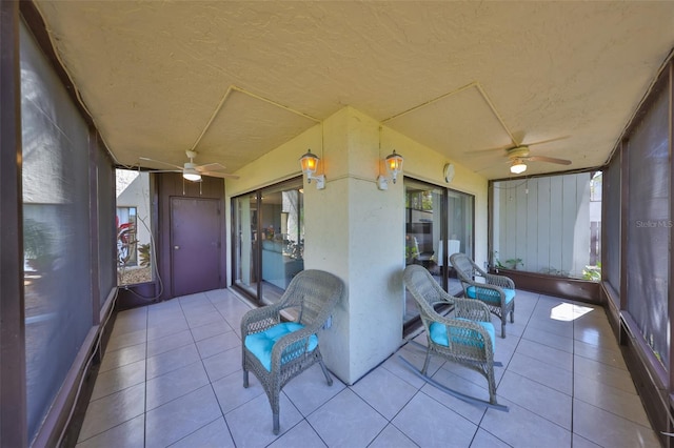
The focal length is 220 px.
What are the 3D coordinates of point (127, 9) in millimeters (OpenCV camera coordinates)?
(-956, -980, 1011)

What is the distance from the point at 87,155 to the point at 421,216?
3.71 meters

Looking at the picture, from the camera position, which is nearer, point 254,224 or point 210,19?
point 210,19

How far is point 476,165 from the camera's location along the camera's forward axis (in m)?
3.54

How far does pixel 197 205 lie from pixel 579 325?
6.26 meters

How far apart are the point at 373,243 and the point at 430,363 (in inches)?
52.0

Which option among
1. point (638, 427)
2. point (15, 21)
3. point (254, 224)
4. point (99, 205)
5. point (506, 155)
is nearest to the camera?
point (15, 21)

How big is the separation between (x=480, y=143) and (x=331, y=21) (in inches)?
92.4

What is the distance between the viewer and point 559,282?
154 inches

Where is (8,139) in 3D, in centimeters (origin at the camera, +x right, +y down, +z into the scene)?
(-125, -32, 84)

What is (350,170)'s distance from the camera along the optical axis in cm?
188

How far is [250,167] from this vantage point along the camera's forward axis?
3514mm

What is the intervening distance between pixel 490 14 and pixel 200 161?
11.5 ft

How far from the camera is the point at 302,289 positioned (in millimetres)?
2141

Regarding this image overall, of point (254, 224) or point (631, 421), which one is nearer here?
point (631, 421)

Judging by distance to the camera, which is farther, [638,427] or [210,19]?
[638,427]

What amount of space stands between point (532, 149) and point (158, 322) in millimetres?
5539

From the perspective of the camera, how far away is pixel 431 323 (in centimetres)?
204

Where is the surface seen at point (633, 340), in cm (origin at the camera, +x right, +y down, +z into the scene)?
(248, 97, 184)

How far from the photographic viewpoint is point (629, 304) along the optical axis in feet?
7.28

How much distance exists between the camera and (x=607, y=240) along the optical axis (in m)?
3.38

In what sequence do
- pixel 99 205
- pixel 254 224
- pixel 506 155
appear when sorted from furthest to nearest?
pixel 254 224
pixel 506 155
pixel 99 205

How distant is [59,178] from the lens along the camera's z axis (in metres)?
1.43
